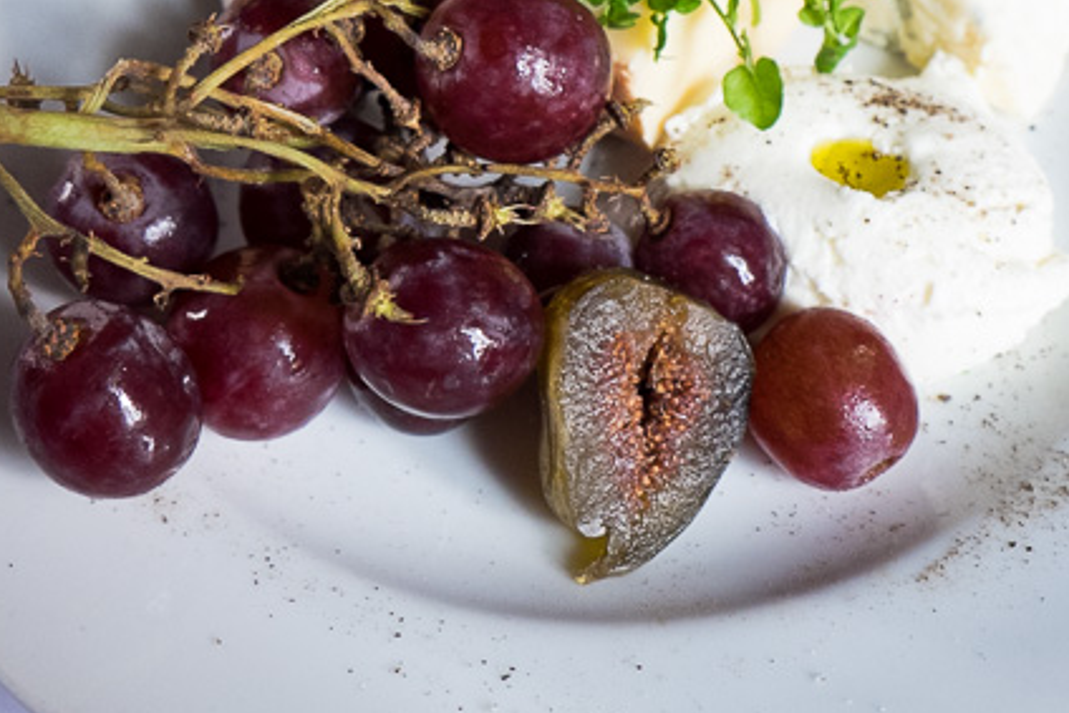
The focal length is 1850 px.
<question>Whats the length of the halved fig at (x=636, y=414)
Use millimetres. Roughly is fine. Answer in JSON.</question>
<answer>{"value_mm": 42}</answer>
<question>Would you say the purple grape at (x=104, y=399) is wider than 10 mm? Answer in JSON.</question>
<answer>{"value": true}</answer>
<question>How wide do my fingers need to spread to hold the halved fig at (x=636, y=414)? Use millimetres. Roughly is fine. Answer in JSON.</question>
<answer>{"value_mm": 28}</answer>
<question>distance camera the halved fig at (x=636, y=414)
Use millimetres. Roughly is fine. Answer in JSON.</question>
<answer>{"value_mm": 258}</answer>
